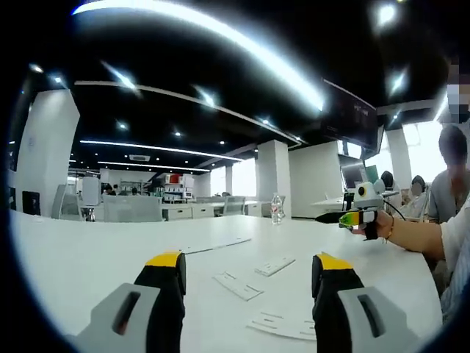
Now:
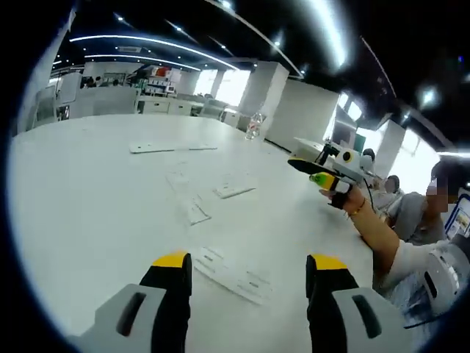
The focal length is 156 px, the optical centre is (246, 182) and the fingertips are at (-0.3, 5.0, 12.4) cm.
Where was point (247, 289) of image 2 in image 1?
[309, 333]
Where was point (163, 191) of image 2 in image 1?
[213, 281]
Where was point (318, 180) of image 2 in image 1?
[346, 221]
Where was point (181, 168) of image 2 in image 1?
[223, 262]
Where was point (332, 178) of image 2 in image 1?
[357, 213]
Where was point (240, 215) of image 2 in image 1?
[288, 283]
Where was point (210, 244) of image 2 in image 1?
[267, 310]
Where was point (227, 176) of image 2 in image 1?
[266, 258]
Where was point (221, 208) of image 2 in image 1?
[270, 283]
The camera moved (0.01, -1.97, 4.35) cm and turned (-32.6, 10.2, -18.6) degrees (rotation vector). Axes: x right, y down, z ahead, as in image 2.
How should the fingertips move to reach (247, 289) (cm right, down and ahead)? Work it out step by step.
Same point in image 1: (309, 333)
Lens distortion: too large to triangulate
Estimated depth ≈ 14.4 cm
Right of the camera ≈ 0.1 cm
Down from the camera ≈ 12.0 cm
Offset = (right, down, depth) - fingertips = (0.1, 12.0, 14.4) - (-0.3, 5.0, 12.4) = (0.4, 7.0, 2.0) cm
Between the fingers? no
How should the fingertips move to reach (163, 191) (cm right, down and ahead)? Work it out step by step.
Same point in image 1: (213, 281)
Lens distortion: too large to triangulate
Estimated depth ≈ 24.1 cm
Right of the camera ≈ -14.3 cm
Down from the camera ≈ 1.6 cm
Offset = (right, down, depth) - fingertips = (-14.3, 1.6, 24.1) - (-0.3, 5.0, 12.4) = (-14.0, -3.4, 11.7) cm
Between the fingers? no
